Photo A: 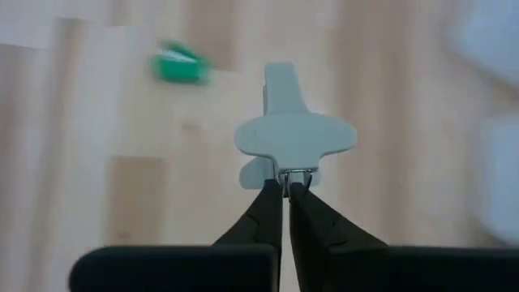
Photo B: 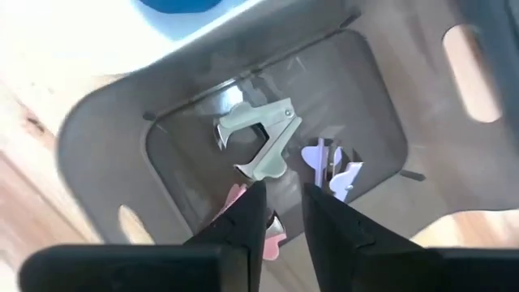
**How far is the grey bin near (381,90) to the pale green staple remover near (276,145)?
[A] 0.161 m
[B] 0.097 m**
B

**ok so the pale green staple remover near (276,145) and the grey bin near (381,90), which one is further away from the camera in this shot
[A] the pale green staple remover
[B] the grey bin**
B

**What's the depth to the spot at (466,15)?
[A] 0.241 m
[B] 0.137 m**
B

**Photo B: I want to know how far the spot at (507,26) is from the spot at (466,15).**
0.019 m.

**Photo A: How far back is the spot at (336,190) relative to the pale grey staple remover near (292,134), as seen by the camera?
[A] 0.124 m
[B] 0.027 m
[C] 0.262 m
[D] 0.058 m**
A

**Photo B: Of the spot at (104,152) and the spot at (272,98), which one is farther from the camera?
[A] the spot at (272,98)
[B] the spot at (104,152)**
A

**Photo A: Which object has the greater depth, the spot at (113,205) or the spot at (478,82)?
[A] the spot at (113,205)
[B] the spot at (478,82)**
B

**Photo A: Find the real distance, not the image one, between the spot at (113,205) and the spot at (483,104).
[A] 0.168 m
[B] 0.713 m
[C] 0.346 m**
C

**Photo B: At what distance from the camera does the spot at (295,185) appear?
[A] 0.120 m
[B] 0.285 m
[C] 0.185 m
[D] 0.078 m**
C

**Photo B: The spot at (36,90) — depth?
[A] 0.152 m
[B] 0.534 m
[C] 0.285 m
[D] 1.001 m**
A

